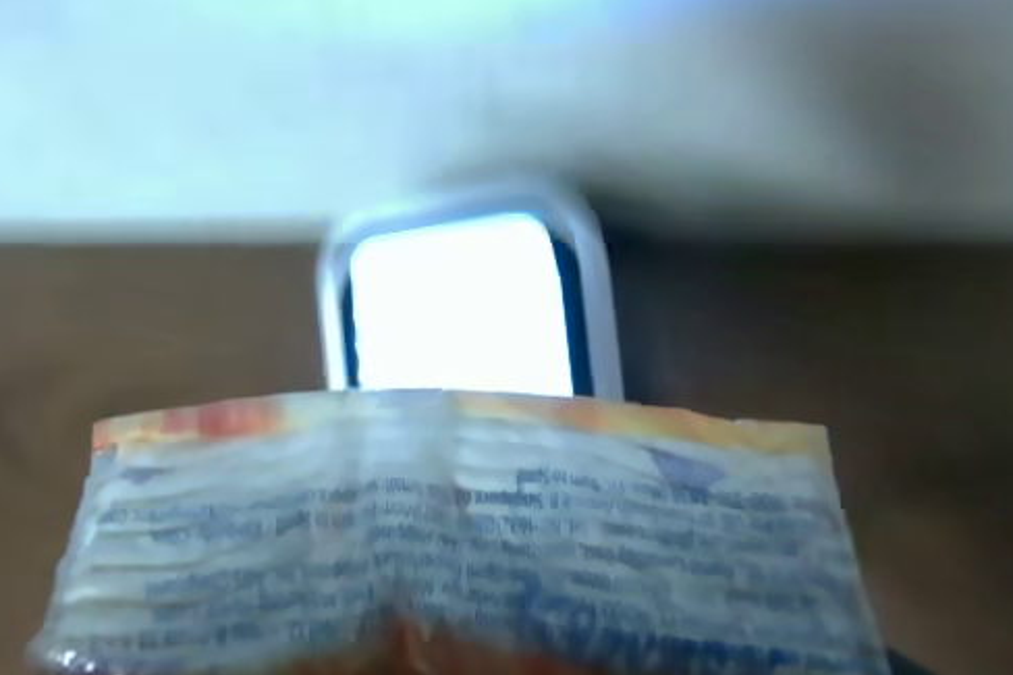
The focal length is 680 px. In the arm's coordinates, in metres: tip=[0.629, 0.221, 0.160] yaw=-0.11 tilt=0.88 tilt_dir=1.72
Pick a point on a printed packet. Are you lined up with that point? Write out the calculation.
Printed packet: pixel (453, 526)
Going straight down, the gripper lands at: (434, 595)
Error right in the image ~ 0.012 m
Error up in the image ~ 0.004 m
Image right, in the arm's axes = (cos(yaw), sin(yaw)) = (cos(-0.11), sin(-0.11)) = (0.994, -0.110)
Image up, in the arm's axes = (-sin(yaw), cos(yaw)) = (0.110, 0.994)
Move = error right * image right + error up * image up = 0.012 * (0.994, -0.110) + 0.004 * (0.110, 0.994) = (0.012, 0.003) m
Target = tip + move = (0.629, 0.221) + (0.012, 0.003) = (0.641, 0.224) m
Length of the move = sqrt(0.012**2 + 0.003**2) = 0.012 m
Lined up (within 0.02 m)? 0.012 < 0.02, so yes
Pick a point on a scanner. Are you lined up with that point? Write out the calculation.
Scanner: pixel (468, 298)
Going straight down, the gripper lands at: (434, 595)
Error right in the image ~ -0.012 m, after correcting for the viewing angle (in raw pixels, the point is right of the landing spot)
Error up in the image ~ 0.084 m
Image right, in the arm's axes = (cos(yaw), sin(yaw)) = (cos(-0.11), sin(-0.11)) = (0.994, -0.110)
Image up, in the arm's axes = (-sin(yaw), cos(yaw)) = (0.110, 0.994)
Move = error right * image right + error up * image up = -0.012 * (0.994, -0.110) + 0.084 * (0.110, 0.994) = (-0.003, 0.085) m
Target = tip + move = (0.629, 0.221) + (-0.003, 0.085) = (0.626, 0.306) m
Length of the move = sqrt((-0.003)**2 + 0.085**2) = 0.085 m
Lined up (within 0.02 m)? 0.085 >= 0.02, so no
